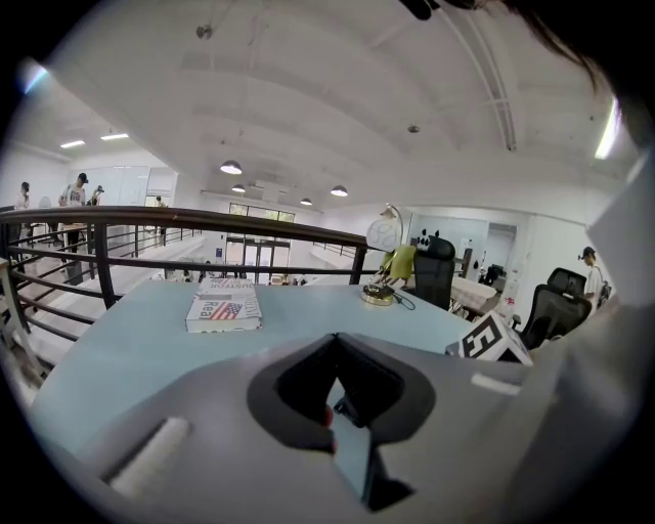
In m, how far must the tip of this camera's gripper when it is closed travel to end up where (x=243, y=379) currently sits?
0.077

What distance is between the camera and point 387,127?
8.758 ft

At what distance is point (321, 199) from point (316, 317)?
6.682 metres

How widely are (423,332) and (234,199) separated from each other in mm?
6945

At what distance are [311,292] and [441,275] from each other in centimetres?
110.8

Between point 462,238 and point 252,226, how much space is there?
5518 mm

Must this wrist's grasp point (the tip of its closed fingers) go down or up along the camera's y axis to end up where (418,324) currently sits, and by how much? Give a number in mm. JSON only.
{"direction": "down", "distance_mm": 171}

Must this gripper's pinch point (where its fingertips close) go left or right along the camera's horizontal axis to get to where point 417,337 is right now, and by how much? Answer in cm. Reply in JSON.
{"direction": "right", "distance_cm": 24.1}

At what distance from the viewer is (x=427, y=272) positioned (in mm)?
1097

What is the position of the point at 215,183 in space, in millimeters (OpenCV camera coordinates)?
(-4333, -2825, 4600)

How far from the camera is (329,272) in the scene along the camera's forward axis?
86.1 cm

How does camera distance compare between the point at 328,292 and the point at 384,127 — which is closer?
the point at 328,292

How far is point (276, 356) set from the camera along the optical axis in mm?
66

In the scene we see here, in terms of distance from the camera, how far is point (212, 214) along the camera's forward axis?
0.507 metres

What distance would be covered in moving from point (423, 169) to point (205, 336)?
4.800 meters

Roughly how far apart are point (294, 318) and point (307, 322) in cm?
3.9

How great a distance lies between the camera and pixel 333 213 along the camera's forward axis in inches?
248.92

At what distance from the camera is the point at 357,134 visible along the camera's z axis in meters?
3.107

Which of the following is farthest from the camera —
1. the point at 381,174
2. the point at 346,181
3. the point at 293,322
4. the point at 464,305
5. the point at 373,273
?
the point at 346,181

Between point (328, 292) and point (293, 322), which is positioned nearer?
point (293, 322)

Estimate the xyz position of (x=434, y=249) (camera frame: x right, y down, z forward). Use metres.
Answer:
(0.810, -0.079, 1.079)

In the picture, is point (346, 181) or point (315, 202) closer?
point (346, 181)

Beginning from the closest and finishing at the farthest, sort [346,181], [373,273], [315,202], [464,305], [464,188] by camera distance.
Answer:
[373,273] → [464,305] → [464,188] → [346,181] → [315,202]

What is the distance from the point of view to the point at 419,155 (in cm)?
322.1

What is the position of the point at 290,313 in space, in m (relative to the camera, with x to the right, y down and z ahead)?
(-0.119, 0.157, 0.419)

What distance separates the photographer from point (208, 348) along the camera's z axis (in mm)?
220

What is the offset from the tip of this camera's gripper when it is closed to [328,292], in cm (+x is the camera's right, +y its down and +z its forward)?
(-2.3, 8.5, 52.5)
